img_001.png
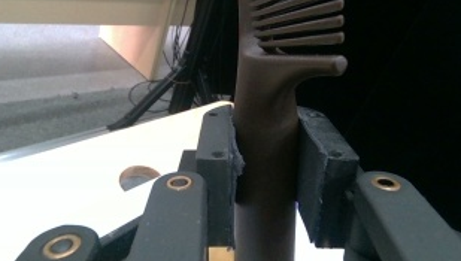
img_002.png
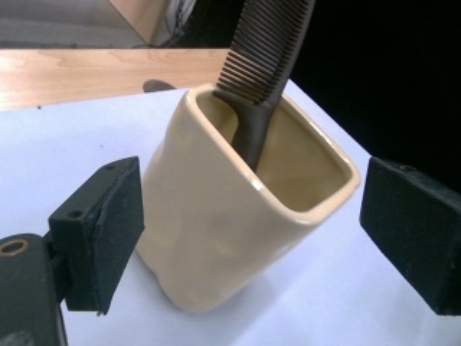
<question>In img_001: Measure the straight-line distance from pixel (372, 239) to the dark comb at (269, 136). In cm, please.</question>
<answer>It's about 3.9 cm.</answer>
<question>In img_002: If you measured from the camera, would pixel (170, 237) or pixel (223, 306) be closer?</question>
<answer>Closer: pixel (170, 237)</answer>
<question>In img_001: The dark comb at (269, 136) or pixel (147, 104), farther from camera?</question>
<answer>Pixel (147, 104).</answer>
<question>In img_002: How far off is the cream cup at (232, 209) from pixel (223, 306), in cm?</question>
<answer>It comes to 10.7 cm.</answer>
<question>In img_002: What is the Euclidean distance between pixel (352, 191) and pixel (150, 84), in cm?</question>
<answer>Around 28.7 cm, point to point.</answer>
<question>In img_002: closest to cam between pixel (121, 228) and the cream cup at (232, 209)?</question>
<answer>Closer: pixel (121, 228)</answer>
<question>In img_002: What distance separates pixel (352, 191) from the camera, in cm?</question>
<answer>It's about 15.7 cm away.</answer>
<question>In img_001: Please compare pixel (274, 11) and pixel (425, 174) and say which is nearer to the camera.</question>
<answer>Looks like pixel (274, 11).</answer>
